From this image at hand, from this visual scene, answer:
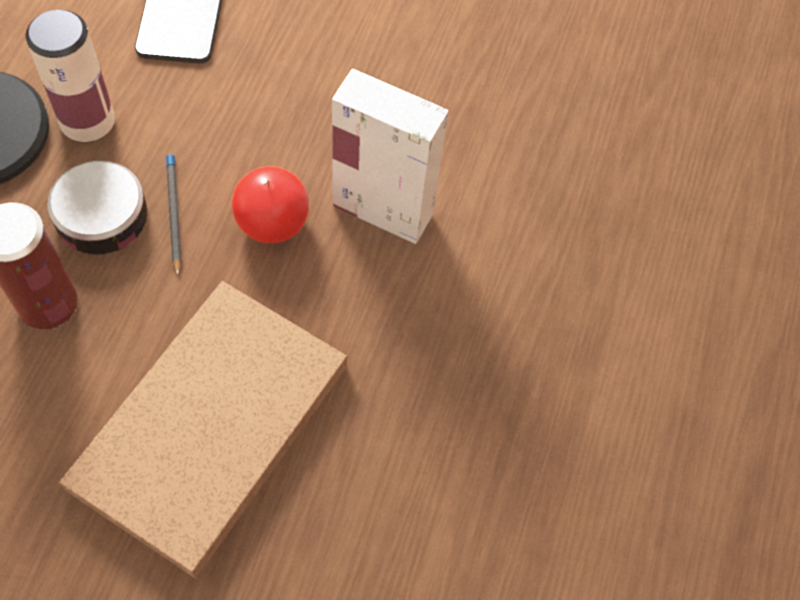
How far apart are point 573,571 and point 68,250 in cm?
53.2

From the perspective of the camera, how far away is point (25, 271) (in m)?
0.834

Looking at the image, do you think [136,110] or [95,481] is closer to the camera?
[95,481]

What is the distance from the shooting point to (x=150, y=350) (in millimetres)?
927

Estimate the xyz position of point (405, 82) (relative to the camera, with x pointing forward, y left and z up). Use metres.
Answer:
(1.074, -0.006, 0.222)

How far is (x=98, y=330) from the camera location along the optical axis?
3.059ft

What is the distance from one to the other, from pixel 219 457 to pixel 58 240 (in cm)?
27.2

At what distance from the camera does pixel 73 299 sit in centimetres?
92.4

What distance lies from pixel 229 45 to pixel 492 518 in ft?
1.811

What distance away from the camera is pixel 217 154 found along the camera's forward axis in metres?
1.022

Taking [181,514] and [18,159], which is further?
[18,159]

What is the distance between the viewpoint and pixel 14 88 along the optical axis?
1.023 metres

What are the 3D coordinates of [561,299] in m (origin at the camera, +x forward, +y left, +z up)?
(0.971, -0.149, 0.000)

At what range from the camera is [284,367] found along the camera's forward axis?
0.900 m

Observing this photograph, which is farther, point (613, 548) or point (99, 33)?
point (99, 33)

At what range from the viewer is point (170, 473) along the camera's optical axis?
0.853 metres

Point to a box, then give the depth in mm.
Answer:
(205, 428), 872 mm

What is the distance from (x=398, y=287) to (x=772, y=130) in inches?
16.80
